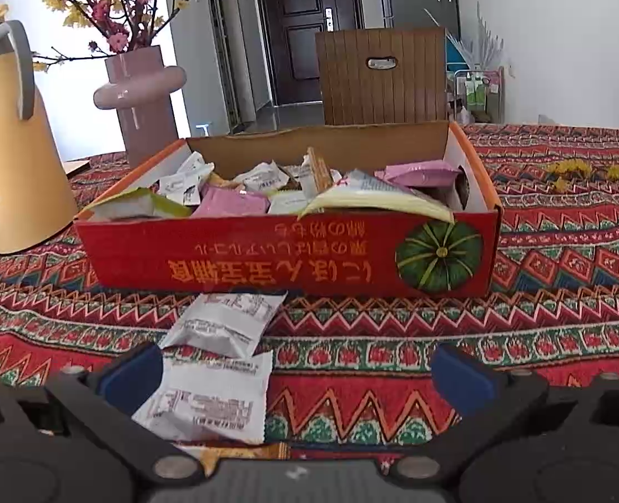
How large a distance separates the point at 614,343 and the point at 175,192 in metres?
0.399

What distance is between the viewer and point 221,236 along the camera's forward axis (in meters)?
0.279

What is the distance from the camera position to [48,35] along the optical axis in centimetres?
236.0

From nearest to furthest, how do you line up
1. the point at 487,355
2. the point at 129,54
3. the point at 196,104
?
the point at 487,355 < the point at 129,54 < the point at 196,104

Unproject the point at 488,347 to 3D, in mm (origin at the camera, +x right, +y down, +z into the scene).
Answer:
(111, 59, 234)

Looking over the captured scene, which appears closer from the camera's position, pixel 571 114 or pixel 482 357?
pixel 482 357

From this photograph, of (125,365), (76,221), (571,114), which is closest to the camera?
(125,365)

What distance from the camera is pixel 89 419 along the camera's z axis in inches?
2.50

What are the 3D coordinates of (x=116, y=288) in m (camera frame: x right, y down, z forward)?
(-0.171, 0.033, 0.338)

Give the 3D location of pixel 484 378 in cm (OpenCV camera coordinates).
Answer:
(4.4, 3.2, 9.3)

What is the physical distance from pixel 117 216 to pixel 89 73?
9.672 feet

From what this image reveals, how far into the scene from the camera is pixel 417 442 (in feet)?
0.610

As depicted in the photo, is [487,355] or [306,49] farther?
[306,49]

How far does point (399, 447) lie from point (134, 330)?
207mm

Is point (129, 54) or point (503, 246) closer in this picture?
point (503, 246)

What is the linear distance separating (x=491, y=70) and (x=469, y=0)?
2.139 ft

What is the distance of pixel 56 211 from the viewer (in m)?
0.457

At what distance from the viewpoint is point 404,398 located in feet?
0.694

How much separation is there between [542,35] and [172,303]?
1581mm

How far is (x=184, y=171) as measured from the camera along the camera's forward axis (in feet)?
1.406

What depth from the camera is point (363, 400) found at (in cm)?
21.4

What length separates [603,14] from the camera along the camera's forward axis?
0.760m

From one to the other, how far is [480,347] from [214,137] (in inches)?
15.20
